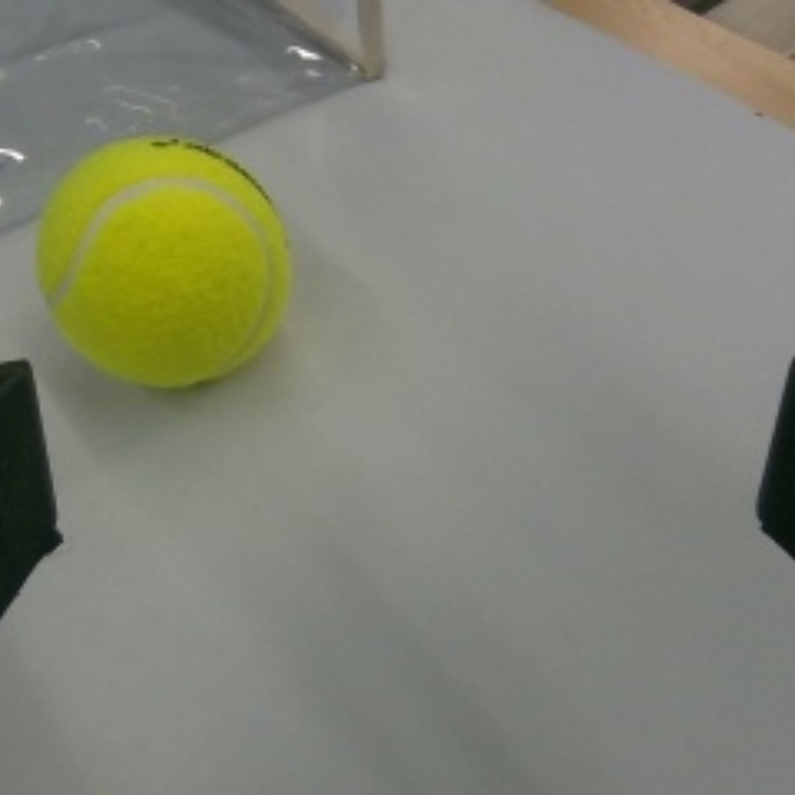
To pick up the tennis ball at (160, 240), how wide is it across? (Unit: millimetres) 62 mm
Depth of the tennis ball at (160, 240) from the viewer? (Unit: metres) 0.17 m
